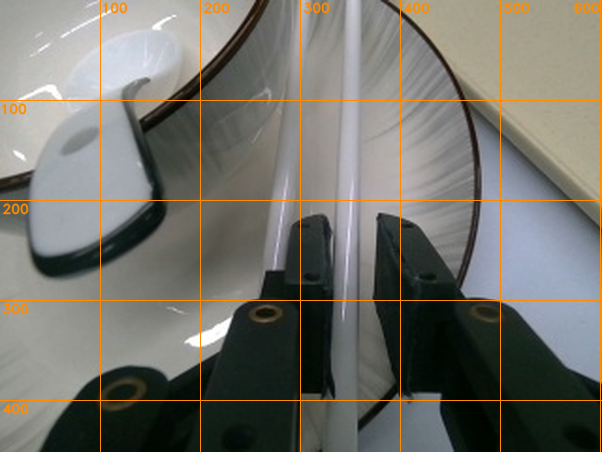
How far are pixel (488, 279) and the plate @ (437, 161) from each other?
About 4.0cm

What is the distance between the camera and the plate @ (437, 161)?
About 12.1cm

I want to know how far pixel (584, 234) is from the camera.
About 12.7cm

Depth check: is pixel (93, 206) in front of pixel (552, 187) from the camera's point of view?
Yes

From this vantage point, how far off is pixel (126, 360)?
About 12.4cm

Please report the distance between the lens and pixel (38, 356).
About 12.6cm

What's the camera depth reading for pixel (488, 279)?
About 12.5cm

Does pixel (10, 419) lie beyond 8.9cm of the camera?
Yes

